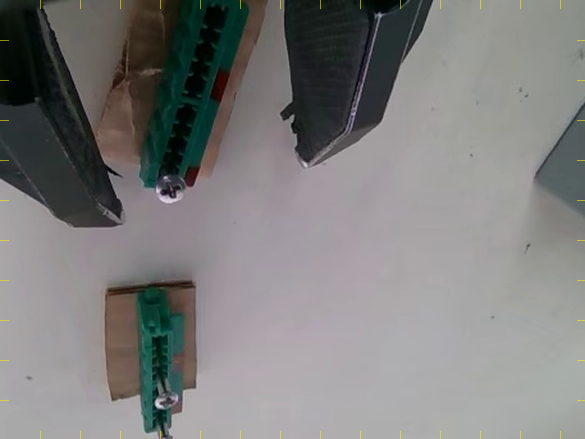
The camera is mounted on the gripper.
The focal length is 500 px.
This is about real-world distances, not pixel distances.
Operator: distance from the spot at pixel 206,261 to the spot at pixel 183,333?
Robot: 2.2 centimeters.
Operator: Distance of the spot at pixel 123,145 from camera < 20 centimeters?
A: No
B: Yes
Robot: B: Yes
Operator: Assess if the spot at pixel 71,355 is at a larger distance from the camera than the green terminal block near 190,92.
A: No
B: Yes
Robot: B: Yes
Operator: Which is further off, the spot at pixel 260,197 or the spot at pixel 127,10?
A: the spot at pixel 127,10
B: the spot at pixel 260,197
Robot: B: the spot at pixel 260,197
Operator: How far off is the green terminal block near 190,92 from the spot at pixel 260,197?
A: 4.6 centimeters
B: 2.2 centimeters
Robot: A: 4.6 centimeters
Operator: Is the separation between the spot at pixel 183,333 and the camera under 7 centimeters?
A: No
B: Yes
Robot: A: No
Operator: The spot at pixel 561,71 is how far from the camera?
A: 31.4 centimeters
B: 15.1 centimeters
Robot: B: 15.1 centimeters
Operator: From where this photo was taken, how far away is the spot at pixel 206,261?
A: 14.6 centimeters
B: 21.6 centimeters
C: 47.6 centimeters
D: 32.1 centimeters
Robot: A: 14.6 centimeters
